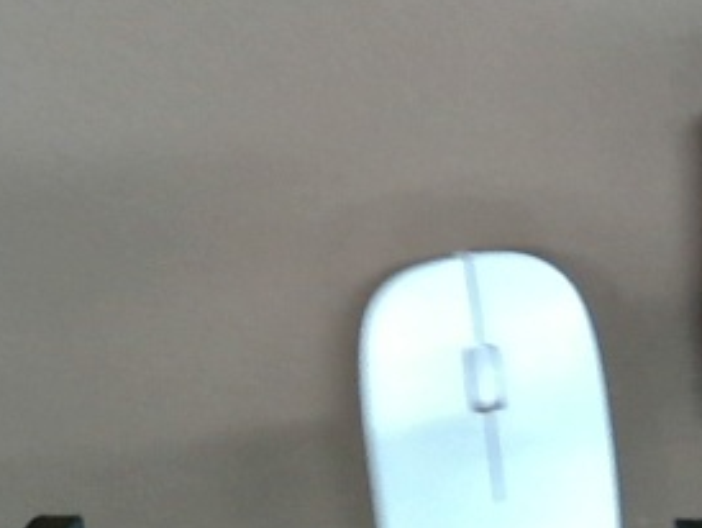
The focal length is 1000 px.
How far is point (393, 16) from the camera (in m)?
0.236
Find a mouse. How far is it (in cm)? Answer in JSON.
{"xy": [480, 367], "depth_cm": 23.2}
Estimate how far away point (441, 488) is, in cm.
23.6
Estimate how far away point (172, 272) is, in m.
0.244
